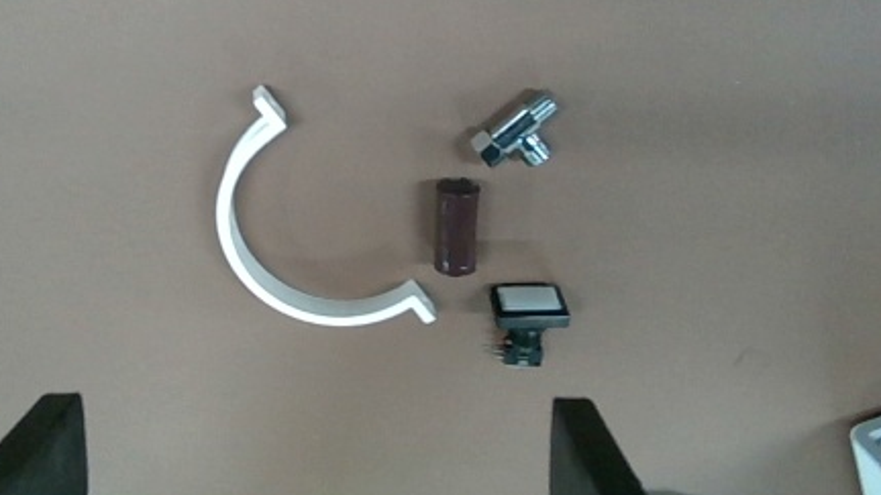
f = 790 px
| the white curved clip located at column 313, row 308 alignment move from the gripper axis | 2.9 centimetres left and 8.9 centimetres down |
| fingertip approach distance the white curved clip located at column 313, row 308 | 38.7 centimetres |
